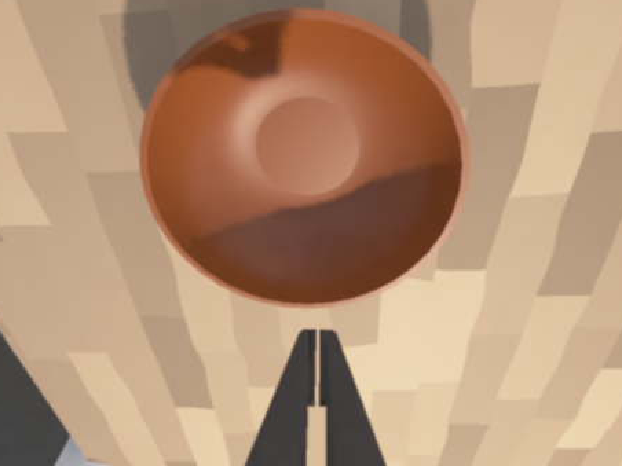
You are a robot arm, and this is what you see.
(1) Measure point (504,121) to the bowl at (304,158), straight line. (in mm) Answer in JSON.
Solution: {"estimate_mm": 101}
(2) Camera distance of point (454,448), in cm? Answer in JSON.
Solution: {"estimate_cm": 37.1}
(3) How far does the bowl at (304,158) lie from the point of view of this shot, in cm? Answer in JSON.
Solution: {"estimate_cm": 21.2}
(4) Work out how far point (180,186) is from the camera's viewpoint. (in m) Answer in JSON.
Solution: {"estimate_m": 0.194}
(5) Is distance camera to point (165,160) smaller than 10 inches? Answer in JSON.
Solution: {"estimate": true}
